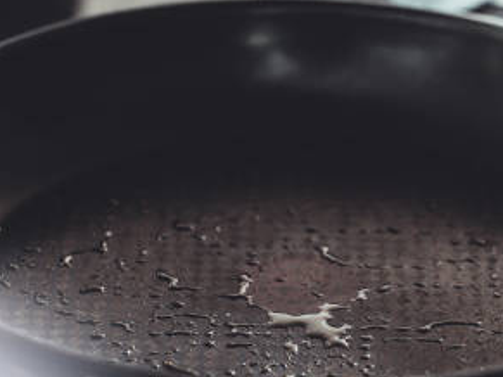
[request] What depth would a depth sensor at the camera report for the frying pan at (292,234)? Answer in mm. Tell me briefly.
[reply] Around 535 millimetres.
[request] please estimate depth for the oil droplet at (315,324)
Answer in mm. Tell me briefly.
[reply] About 488 millimetres.
[request] How far does the camera sit from the pan base? Answer in mm. Tell me briefly.
[reply] 511 millimetres from the camera.
